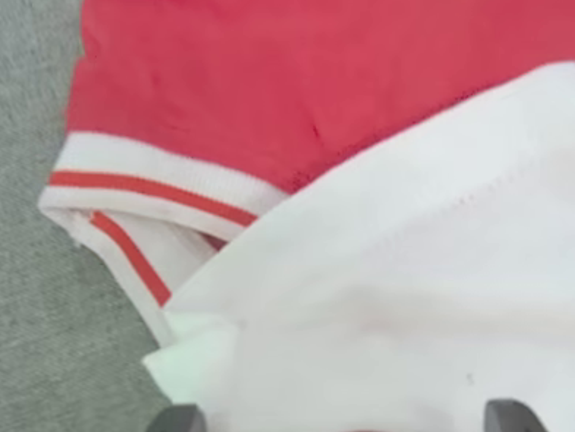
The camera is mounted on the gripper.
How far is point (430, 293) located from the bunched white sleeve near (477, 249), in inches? 0.6
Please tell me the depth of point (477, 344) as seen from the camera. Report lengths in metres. 0.150
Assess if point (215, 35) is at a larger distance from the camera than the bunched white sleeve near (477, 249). yes
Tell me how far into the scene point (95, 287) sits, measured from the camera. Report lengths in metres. 0.186
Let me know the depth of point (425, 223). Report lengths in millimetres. 159
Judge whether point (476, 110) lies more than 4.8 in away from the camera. yes
